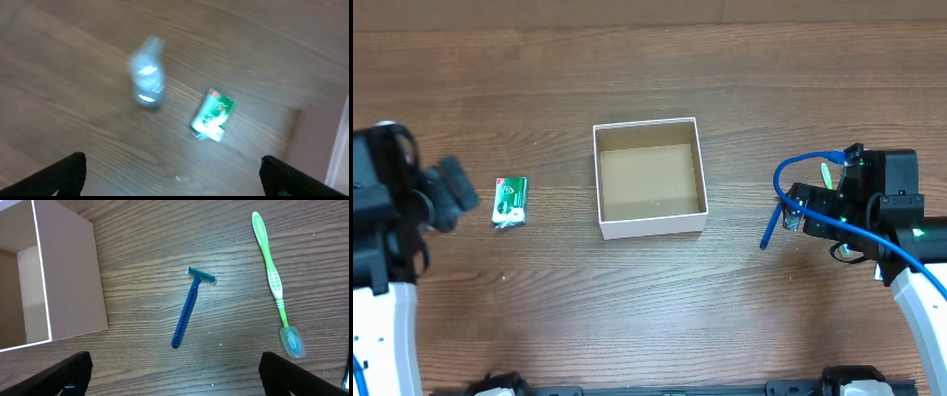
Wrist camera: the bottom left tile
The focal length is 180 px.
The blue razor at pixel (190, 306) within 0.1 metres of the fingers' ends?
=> nope
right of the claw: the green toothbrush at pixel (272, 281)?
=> yep
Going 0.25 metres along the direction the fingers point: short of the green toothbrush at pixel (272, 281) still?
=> nope
